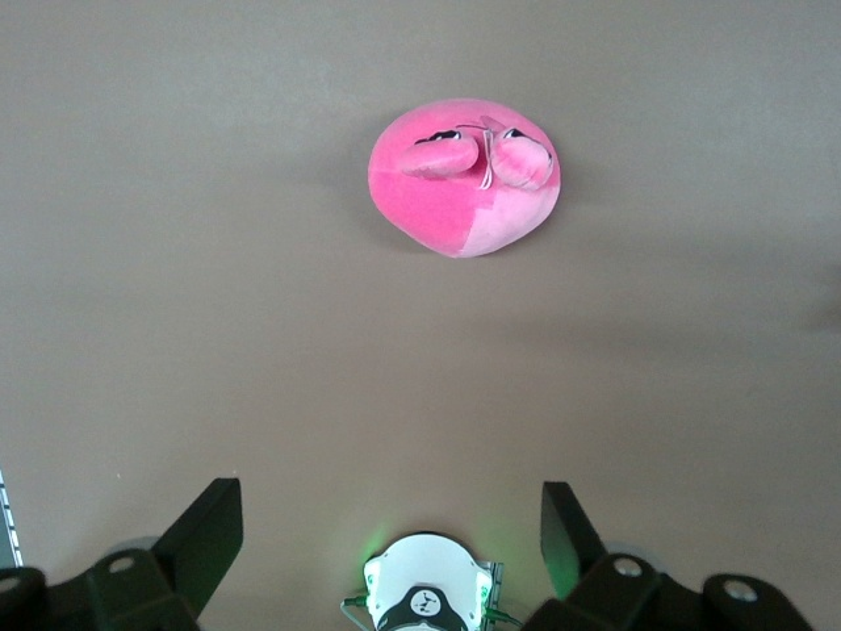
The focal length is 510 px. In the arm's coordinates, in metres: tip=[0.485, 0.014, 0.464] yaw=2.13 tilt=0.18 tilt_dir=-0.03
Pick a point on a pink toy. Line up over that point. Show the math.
Pink toy: pixel (467, 179)
Where the gripper would land: (453, 285)
Error right in the image: about 0.018 m
Error up in the image: about 0.114 m
Image right, in the arm's axes = (cos(yaw), sin(yaw)) = (cos(2.13), sin(2.13)) = (-0.531, 0.848)
Image up, in the arm's axes = (-sin(yaw), cos(yaw)) = (-0.848, -0.531)
Move = error right * image right + error up * image up = 0.018 * (-0.531, 0.848) + 0.114 * (-0.848, -0.531) = (-0.106, -0.045) m
Target = tip + move = (0.485, 0.014) + (-0.106, -0.045) = (0.379, -0.031) m
Distance to move = sqrt((-0.106)^2 + (-0.045)^2) = 0.115 m
Lined up already (within 0.02 m)? 0.115 >= 0.02, so no
